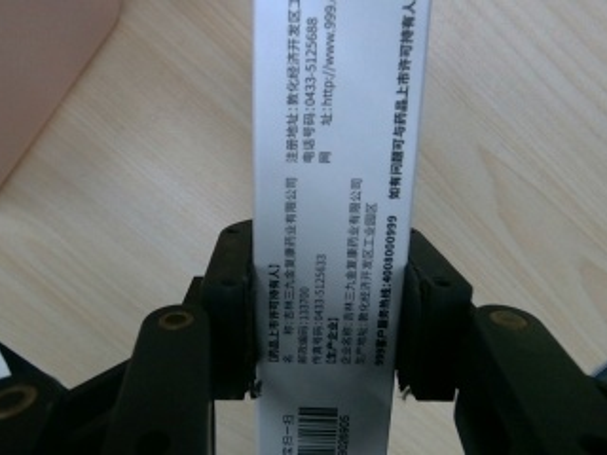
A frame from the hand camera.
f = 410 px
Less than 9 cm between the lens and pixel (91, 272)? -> No.
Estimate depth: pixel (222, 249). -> About 8.8 cm.
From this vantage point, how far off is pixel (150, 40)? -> About 19.3 cm.
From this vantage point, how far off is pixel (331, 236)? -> About 8.1 cm.
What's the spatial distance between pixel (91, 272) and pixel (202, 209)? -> About 7.3 cm.
